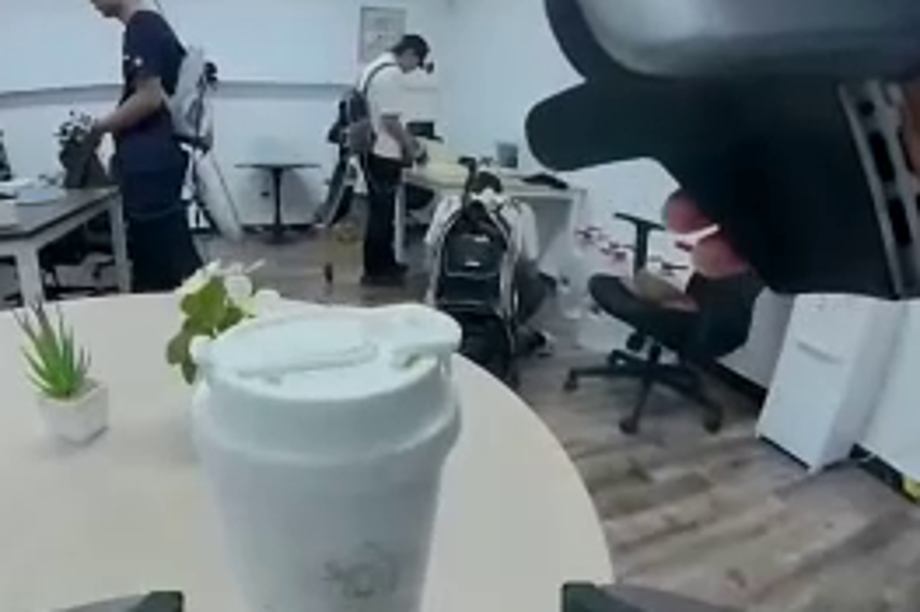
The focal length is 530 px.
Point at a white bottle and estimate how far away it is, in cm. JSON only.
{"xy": [323, 410], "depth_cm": 13.4}
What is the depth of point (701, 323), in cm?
181.6
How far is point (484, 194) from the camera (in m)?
2.057
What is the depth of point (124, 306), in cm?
78.9
